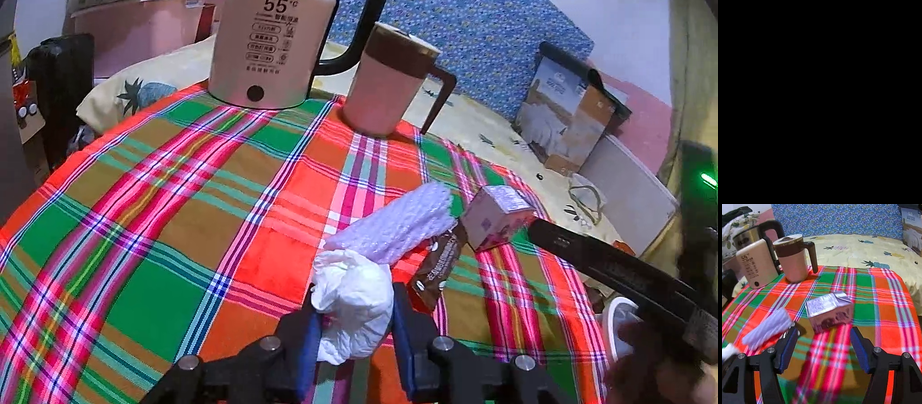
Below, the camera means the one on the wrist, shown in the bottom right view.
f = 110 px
<question>Range to the carton @ (828, 309)?</question>
<answer>6.2 inches</answer>
<question>How far is the spot at pixel (857, 265) from where the picture was taken?</question>
<answer>20.5 inches</answer>
<question>Give me the depth of the yellow pineapple sheet @ (877, 251).</question>
<answer>26.2 inches</answer>
<question>Now determine: the foam sleeve @ (768, 327) or the spot at pixel (750, 277), which is farther from the camera?</question>
<answer>the spot at pixel (750, 277)</answer>
<question>How far does the camera sit from the spot at pixel (775, 287)?</question>
<answer>12.4 inches</answer>
